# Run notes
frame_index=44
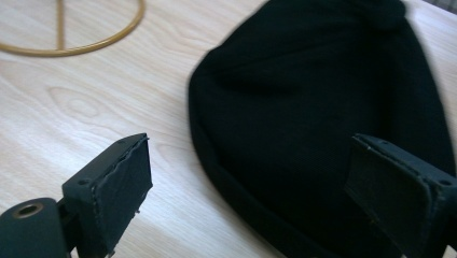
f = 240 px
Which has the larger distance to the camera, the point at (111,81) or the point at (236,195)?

The point at (111,81).

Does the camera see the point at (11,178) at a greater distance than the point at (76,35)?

No.

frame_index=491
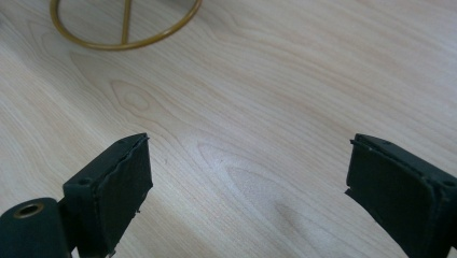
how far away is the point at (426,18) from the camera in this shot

23 cm.

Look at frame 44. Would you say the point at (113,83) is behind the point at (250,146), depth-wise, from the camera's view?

Yes.

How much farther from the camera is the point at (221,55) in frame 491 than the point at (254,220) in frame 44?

6 cm.

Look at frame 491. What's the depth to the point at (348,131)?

18 cm.

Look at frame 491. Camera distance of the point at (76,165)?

17 cm.

